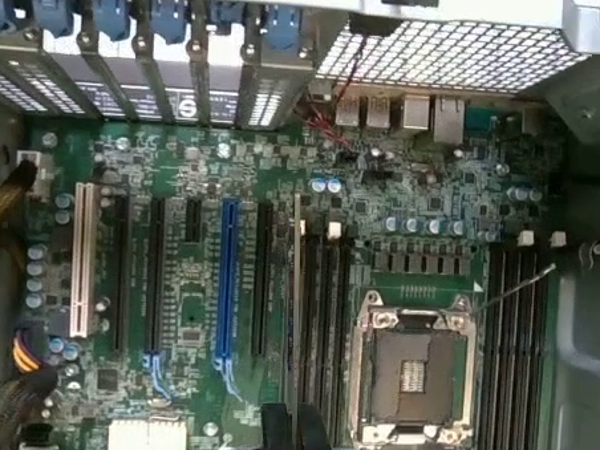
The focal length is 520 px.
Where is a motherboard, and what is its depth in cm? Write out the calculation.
Pixel: (221, 272)
Endpoints: (22, 311), (483, 297)
Size in pixels = √((483 - 22)² + (311 - 297)²) = 461 px
True size ≈ 27.4 cm
Depth = focal length · true size / size in pixels = 520 · 27.4 / 461 = 30.9 cm
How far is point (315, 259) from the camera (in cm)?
30.8
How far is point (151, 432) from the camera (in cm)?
30.2
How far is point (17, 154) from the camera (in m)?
0.275
